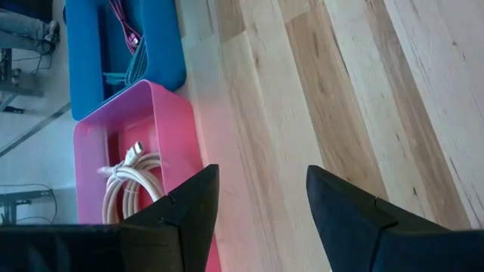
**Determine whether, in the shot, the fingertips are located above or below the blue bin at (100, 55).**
The fingertips appear below the blue bin at (100, 55) in the shot.

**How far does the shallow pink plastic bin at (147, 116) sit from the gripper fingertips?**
approx 303 millimeters

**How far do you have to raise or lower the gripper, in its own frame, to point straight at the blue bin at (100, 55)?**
About 46 millimeters up.

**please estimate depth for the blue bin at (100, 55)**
Looks like 424 millimeters.

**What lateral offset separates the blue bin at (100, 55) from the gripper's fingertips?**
I'd say 262 millimeters to the left.

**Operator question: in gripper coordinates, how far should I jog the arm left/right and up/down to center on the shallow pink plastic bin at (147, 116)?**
The gripper should go 155 millimeters to the left and 39 millimeters down.

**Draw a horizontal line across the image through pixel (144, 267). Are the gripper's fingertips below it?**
No.

